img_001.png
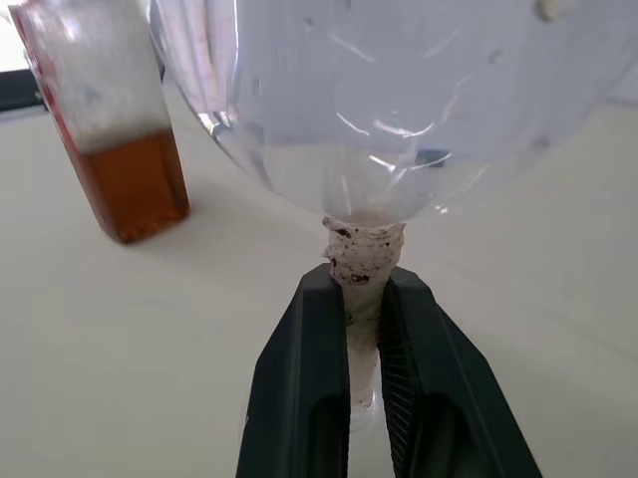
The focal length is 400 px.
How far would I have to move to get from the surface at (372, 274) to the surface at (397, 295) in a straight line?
about 0.6 centimetres

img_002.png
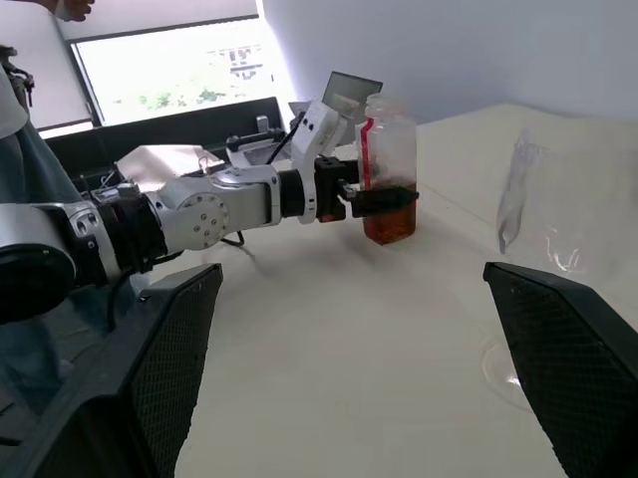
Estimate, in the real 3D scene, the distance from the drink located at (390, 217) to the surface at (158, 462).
about 38.4 centimetres

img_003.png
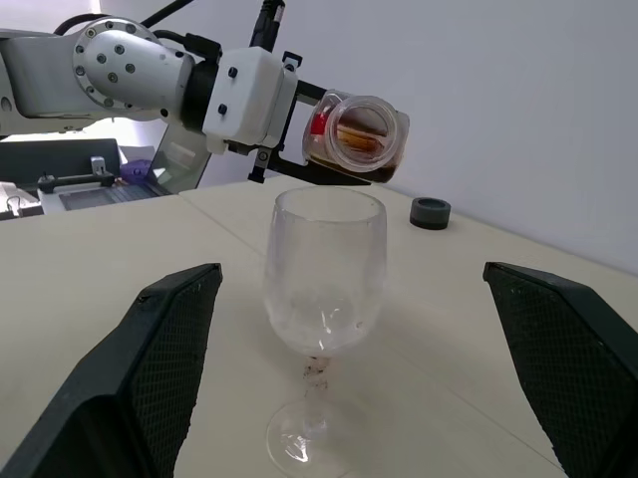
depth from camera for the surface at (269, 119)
about 21.5 centimetres

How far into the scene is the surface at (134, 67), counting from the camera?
about 24.4 centimetres

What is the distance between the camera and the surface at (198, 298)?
about 8.4 centimetres

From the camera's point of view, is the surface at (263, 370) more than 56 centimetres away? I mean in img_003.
no

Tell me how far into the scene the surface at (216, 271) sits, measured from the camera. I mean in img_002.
about 9.8 centimetres

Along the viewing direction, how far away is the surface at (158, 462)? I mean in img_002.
about 6.3 centimetres

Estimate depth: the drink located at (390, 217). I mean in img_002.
about 42.7 centimetres

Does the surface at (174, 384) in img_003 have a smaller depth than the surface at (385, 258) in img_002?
yes

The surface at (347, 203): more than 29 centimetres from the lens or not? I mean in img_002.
yes

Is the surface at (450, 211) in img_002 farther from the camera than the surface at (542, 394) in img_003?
yes

